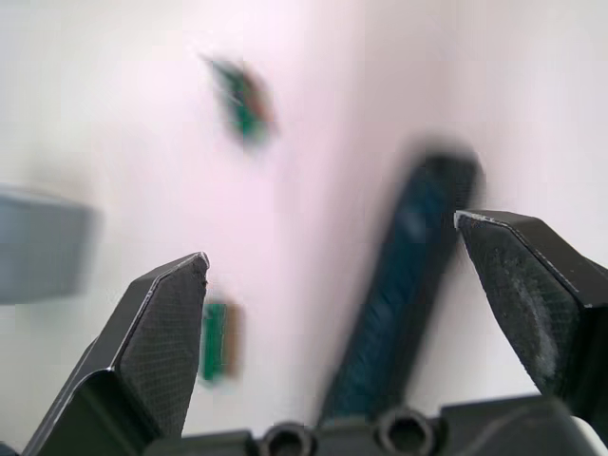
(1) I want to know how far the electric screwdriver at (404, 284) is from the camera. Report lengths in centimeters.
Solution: 16.1 centimeters
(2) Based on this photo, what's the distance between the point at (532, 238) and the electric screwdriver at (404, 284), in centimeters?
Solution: 8.9 centimeters
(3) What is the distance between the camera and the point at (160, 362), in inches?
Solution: 2.8 inches
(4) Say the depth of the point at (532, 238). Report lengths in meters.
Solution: 0.075 meters
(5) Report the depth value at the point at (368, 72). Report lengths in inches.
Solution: 7.2 inches
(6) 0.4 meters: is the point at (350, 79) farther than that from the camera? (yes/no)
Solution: no
